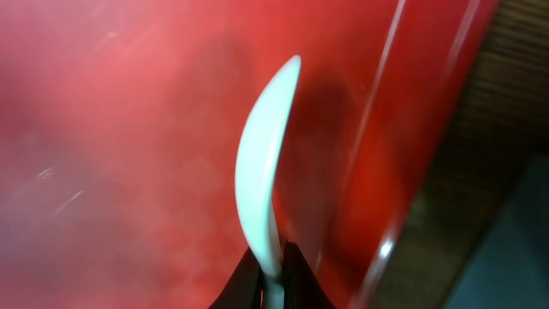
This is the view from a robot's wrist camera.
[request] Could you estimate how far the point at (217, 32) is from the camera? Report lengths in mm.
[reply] I'd estimate 79 mm.
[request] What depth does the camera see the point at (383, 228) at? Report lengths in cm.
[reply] 8.6 cm, roughly.
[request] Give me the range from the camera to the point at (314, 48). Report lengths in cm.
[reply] 8.0 cm, roughly.
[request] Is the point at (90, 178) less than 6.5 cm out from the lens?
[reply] nope
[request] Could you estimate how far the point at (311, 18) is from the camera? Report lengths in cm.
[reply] Maybe 7.8 cm.
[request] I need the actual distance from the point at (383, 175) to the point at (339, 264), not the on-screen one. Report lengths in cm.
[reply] 3.7 cm
